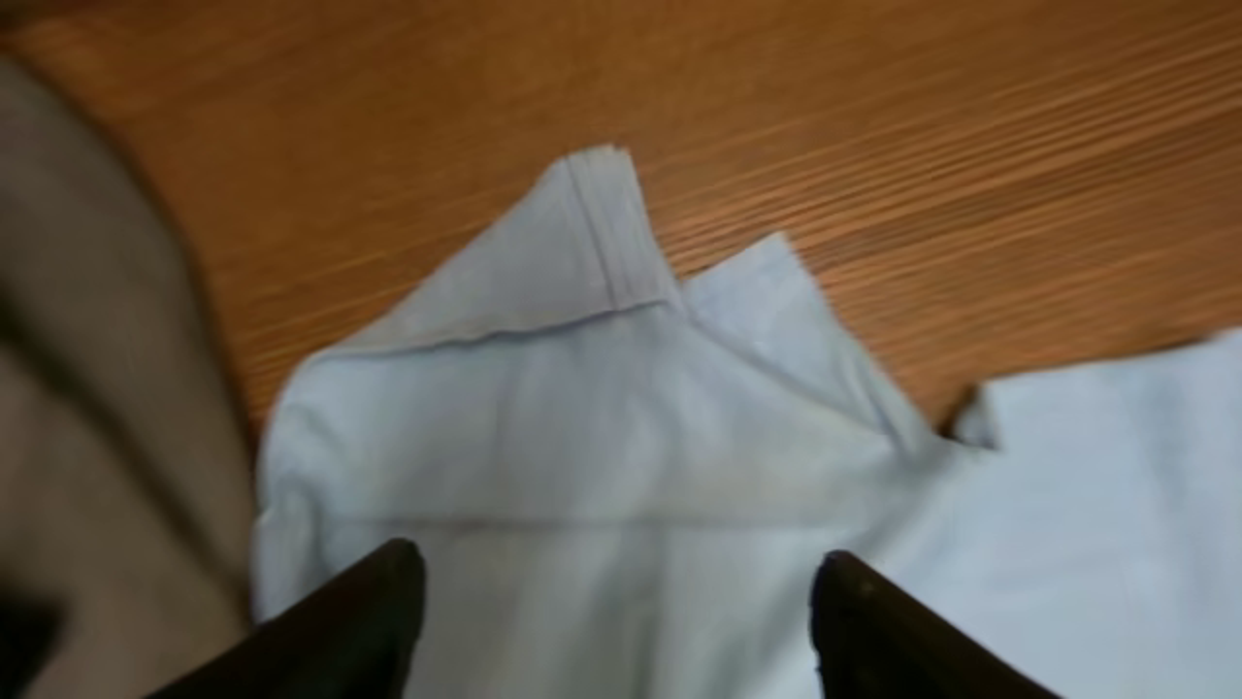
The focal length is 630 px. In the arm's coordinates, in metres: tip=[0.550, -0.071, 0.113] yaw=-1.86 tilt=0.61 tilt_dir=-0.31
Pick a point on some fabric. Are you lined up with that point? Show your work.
Fabric: at (627, 435)
Spot straight below the gripper: (615, 503)
Gap right in the picture ≈ 0.004 m
Gap up in the picture ≈ 0.023 m
Picture right, in the arm's axes = (cos(yaw), sin(yaw)) = (cos(-1.86), sin(-1.86)) = (-0.285, -0.958)
Picture up, in the arm's axes = (-sin(yaw), cos(yaw)) = (0.958, -0.285)
Move = gap right · picture right + gap up · picture up = 0.004 · (-0.285, -0.958) + 0.023 · (0.958, -0.285) = (0.021, -0.010) m
Goal = tip + move = (0.550, -0.071) + (0.021, -0.010) = (0.571, -0.081) m
Distance to move = √(0.021² + (-0.010)²) = 0.023 m
Lined up (within 0.02 m)? 0.023 ≥ 0.02, so no
